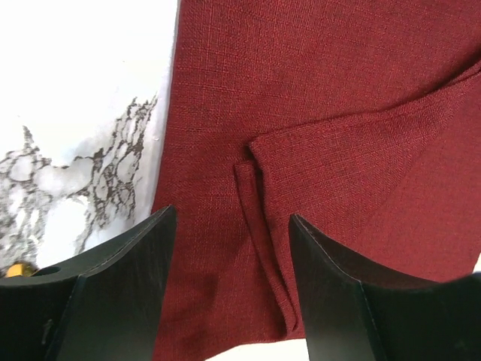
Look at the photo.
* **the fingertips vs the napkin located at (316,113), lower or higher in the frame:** lower
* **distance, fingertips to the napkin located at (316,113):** 81 mm
